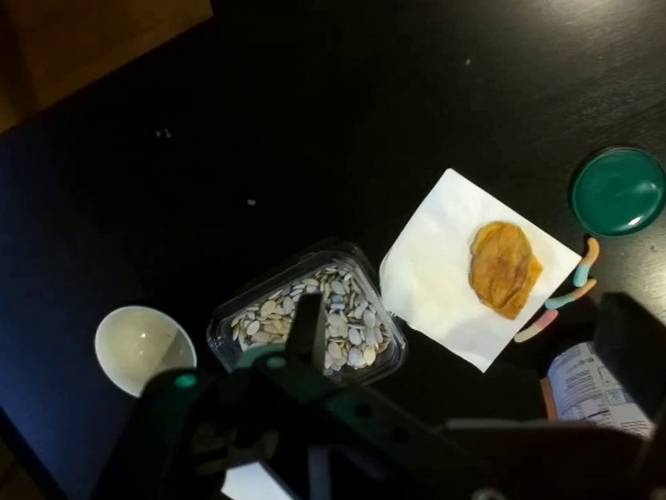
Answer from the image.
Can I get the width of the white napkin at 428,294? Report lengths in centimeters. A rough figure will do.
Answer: 17 centimeters or so.
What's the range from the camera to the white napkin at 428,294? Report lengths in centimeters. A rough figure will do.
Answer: I'd estimate 55 centimeters.
